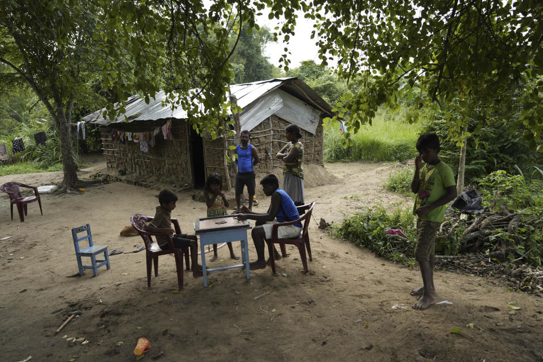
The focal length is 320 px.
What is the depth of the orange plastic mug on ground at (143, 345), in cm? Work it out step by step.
Edge pixels: (141, 337), (141, 355)
True span ≈ 14.5 cm
Apparent span = 355 - 337 = 18 px
Distance = focal length × true span / apparent span = 320 × 14.5 / 18 = 257.8 cm
